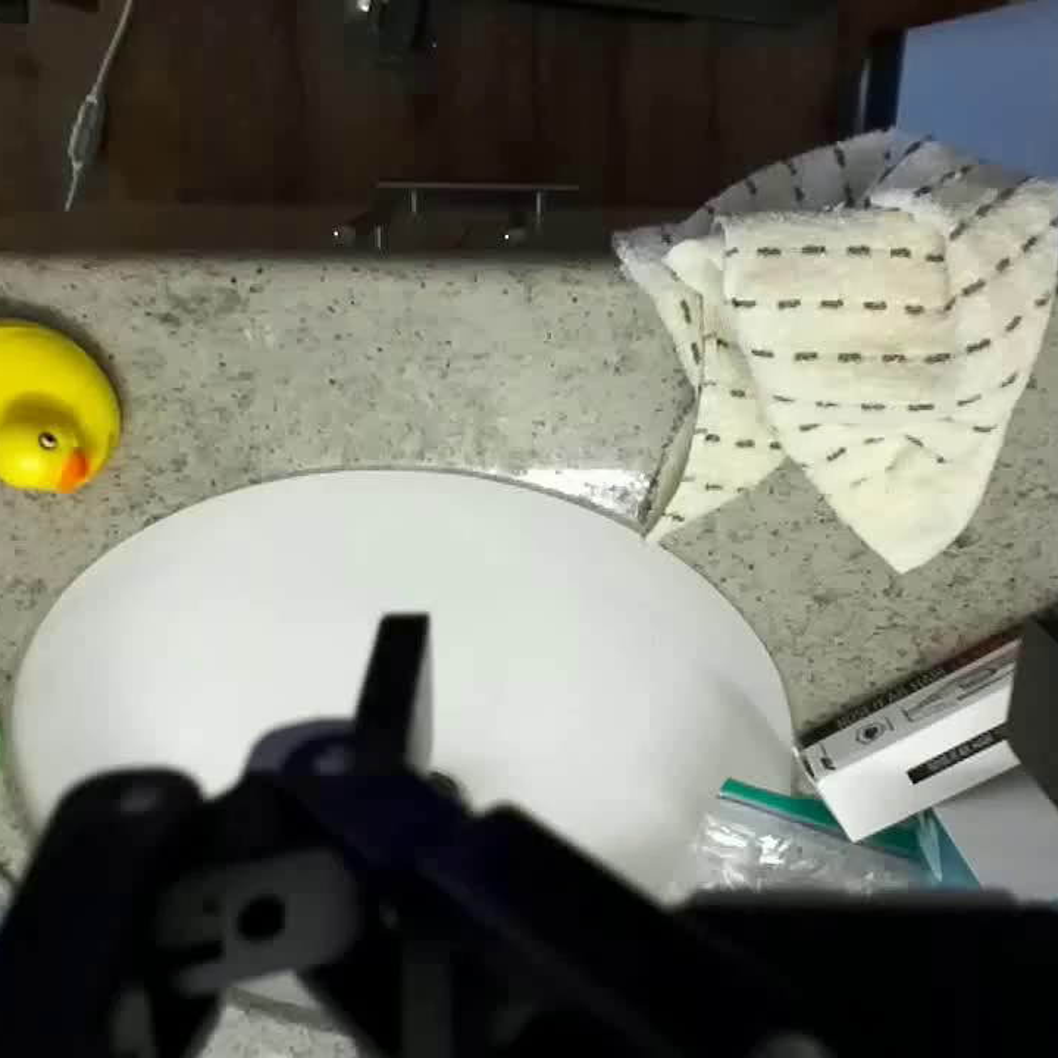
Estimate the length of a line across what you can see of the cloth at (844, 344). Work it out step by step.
True size ~ 16.1 cm
Opposite edges: (662, 320), (1030, 369)
Apparent size = sqrt((1030 - 662)**2 + (369 - 320)**2) = 371 px
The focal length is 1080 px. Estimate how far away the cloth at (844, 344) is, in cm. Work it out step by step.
Depth = focal length * true size / apparent size = 1080 * 16.1 / 371 = 46.9 cm
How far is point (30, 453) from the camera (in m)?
0.456
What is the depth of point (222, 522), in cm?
53.5
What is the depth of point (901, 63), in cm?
116.7
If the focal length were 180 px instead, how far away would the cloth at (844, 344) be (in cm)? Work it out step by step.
Depth = focal length * true size / apparent size = 180 * 16.1 / 371 = 7.8 cm
